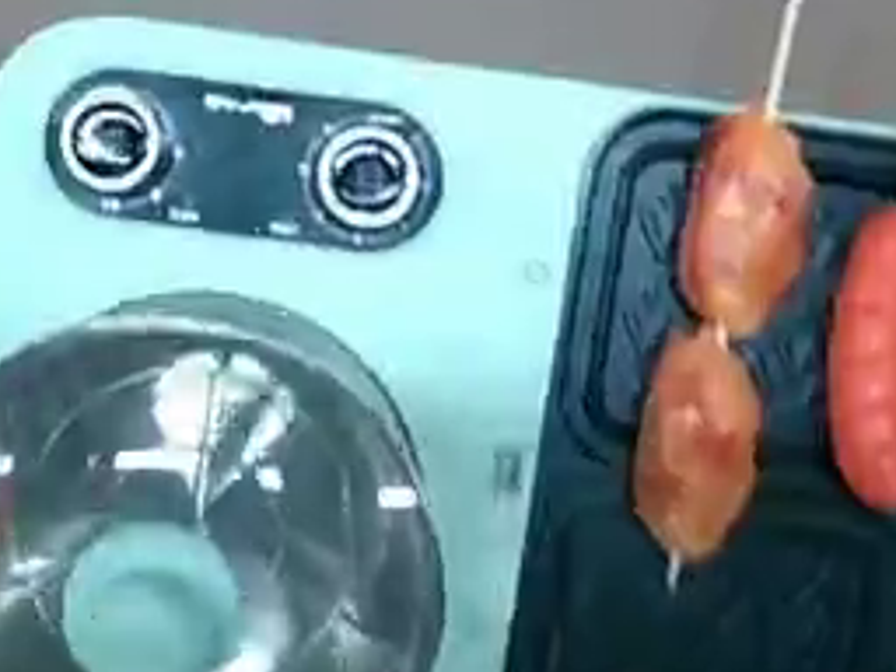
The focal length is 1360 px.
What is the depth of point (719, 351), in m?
0.447
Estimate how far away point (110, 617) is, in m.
0.351
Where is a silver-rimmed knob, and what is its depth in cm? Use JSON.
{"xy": [110, 127], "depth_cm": 45.4}
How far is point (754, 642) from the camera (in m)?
0.473
